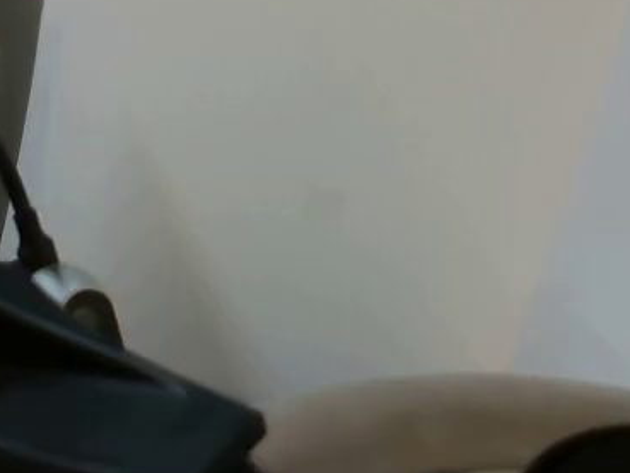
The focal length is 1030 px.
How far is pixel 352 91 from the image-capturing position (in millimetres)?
767

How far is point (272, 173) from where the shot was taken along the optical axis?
786 mm

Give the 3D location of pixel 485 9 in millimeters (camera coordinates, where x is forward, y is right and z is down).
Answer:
(743, 118, -158)

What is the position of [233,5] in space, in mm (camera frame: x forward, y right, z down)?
(772, -61, -171)

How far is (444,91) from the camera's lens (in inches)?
29.79

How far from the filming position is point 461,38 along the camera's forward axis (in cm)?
74.9

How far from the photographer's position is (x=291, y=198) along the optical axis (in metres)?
0.786

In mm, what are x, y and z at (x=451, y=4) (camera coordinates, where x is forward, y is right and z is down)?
(746, 95, -163)

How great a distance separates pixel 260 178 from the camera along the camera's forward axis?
31.03 inches

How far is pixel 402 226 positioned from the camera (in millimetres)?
773

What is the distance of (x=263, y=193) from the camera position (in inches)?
31.07

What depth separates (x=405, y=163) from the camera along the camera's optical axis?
0.768 metres
